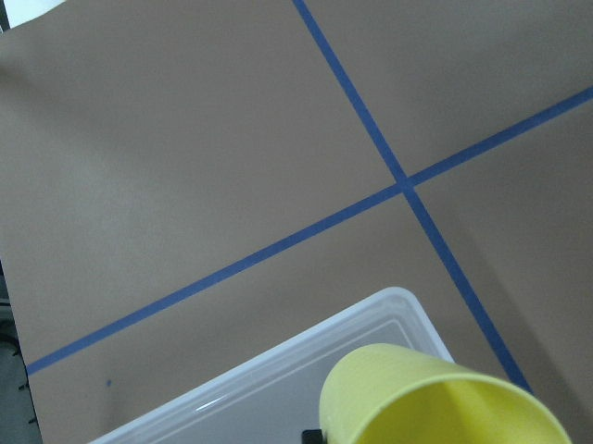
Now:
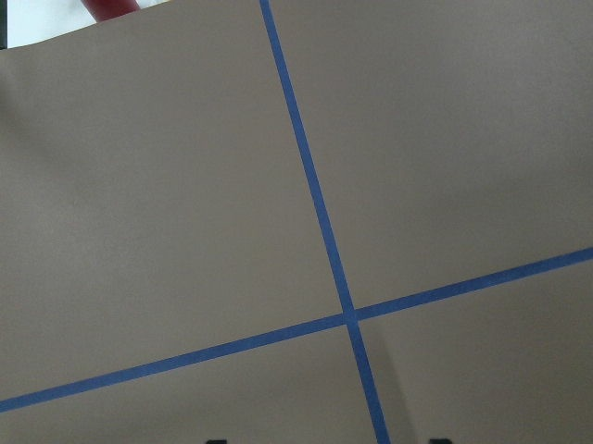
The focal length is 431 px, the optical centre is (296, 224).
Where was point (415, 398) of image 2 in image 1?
[486, 243]
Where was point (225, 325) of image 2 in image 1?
[286, 221]
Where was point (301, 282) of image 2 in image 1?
[349, 165]
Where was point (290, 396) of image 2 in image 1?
[363, 269]
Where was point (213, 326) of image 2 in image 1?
[275, 226]
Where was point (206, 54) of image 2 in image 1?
out of view
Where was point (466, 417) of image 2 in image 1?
[541, 248]
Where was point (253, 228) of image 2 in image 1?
[291, 129]
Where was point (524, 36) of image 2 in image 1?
out of view
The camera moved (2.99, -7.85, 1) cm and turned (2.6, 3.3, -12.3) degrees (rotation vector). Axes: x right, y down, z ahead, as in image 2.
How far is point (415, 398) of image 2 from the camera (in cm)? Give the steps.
Match in image 1: (486, 243)
Lens distortion: small
With the camera's turn undone = (486, 243) rotated by (-2.6, -3.3, 12.3) degrees = (448, 299)
Parallax in y = 299 - 398 = -99 px
Pixels from centre = 299 - 224 = 75 px
Depth = (focal length * move down - pixels from centre * move ahead) / parallax = (431 * (-7.85) - 75 * 1) / (-99) = (-3383.35 - 75) / (-99) = -3458.35 / (-99) = 34.9 cm
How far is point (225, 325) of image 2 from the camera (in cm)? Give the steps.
Match in image 1: (286, 221)
Lens distortion: small
With the camera's turn undone = (286, 221) rotated by (-2.6, -3.3, 12.3) degrees = (260, 236)
Parallax in y = 236 - 325 = -89 px
Pixels from centre = 236 - 224 = 12 px
Depth = (focal length * move down - pixels from centre * move ahead) / parallax = (431 * (-7.85) - 12 * 1) / (-89) = (-3383.35 - 12) / (-89) = -3395.35 / (-89) = 38.1 cm
